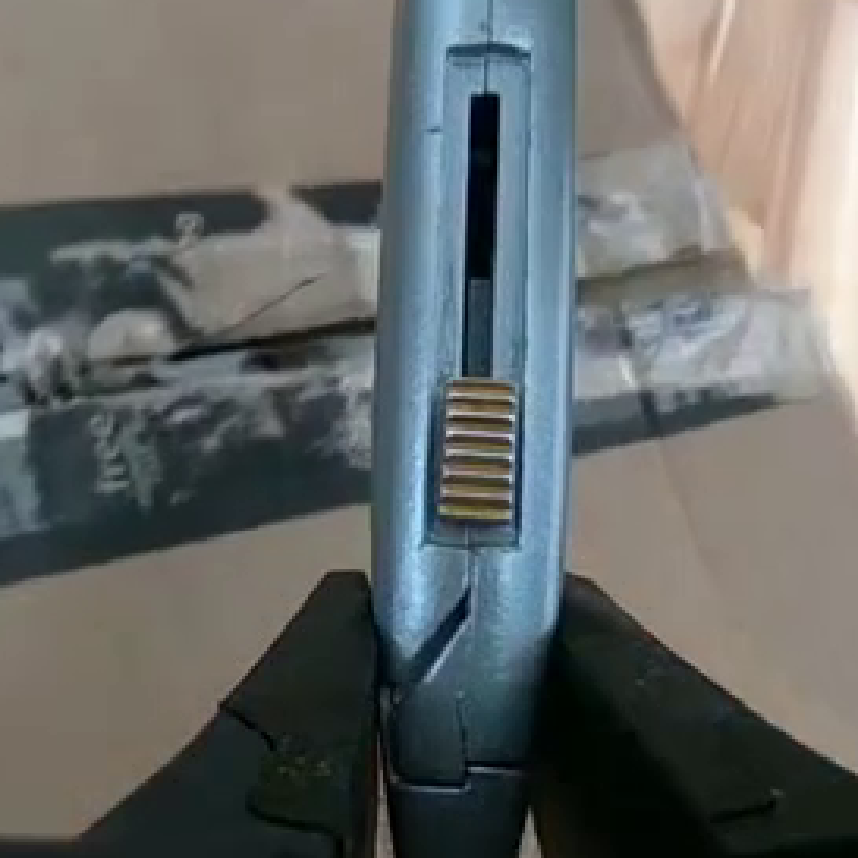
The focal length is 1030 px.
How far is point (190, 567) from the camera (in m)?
0.192
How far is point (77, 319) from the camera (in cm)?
20.3
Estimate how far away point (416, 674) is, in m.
0.091
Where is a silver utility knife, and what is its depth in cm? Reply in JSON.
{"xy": [479, 139], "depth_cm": 9.5}
